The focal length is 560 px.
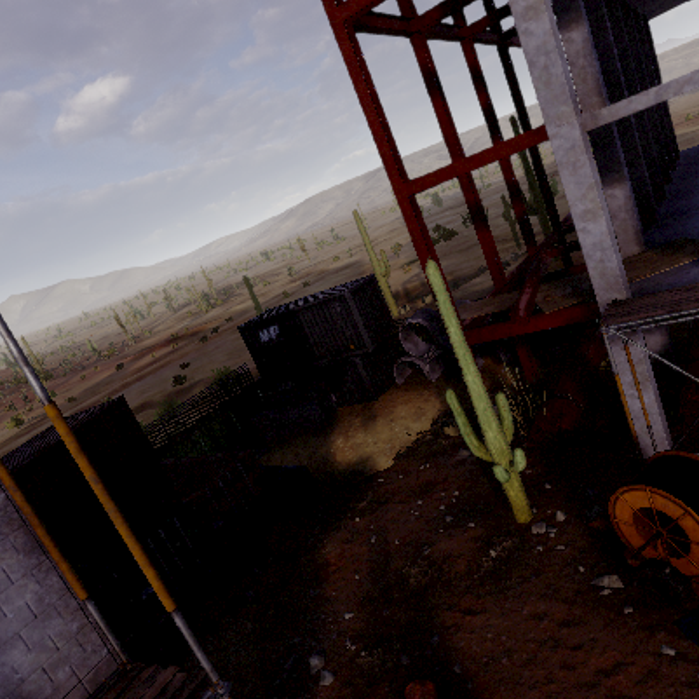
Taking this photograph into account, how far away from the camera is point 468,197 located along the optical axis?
16.7m

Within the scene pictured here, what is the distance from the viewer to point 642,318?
1004cm

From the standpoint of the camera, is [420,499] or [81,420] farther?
[81,420]

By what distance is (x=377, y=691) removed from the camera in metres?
9.82

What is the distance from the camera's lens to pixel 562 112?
10.8 metres

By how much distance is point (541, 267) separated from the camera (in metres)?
16.2

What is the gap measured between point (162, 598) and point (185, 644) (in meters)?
10.3

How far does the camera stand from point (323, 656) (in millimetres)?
11127

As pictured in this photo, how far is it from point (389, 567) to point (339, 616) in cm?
157

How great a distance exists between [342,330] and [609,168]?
462 inches

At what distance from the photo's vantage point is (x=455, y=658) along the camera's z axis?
31.5ft

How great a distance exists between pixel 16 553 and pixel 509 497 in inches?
379

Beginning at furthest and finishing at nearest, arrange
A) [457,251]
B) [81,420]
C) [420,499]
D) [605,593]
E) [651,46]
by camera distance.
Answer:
[457,251] > [651,46] > [81,420] > [420,499] > [605,593]

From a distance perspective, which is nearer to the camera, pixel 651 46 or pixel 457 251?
pixel 651 46

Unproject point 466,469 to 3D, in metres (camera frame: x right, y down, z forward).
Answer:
(3.43, 3.48, 15.76)

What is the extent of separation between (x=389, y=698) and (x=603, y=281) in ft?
30.1

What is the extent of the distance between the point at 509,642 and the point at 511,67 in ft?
69.4

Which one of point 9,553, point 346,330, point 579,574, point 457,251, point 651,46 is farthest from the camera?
point 457,251

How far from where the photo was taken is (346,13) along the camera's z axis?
491 inches

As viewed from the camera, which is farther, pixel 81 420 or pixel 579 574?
pixel 81 420

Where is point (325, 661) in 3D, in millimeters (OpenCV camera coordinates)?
(-431, 6226, 11044)

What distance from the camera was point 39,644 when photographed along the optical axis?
570cm

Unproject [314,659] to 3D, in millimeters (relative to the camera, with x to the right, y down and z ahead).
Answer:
(-635, 6157, 11001)
